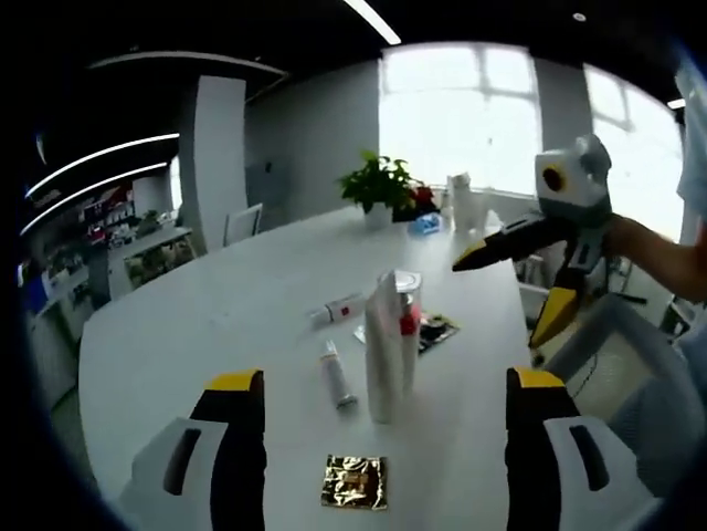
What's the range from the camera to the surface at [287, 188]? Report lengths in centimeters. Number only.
278.2

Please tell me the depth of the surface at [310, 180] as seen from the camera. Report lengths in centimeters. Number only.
264.2

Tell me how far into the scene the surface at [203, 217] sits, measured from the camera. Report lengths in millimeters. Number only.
1974

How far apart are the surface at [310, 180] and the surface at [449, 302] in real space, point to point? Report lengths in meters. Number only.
2.648

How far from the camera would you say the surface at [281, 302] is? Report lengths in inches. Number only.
19.3

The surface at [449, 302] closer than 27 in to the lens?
Yep

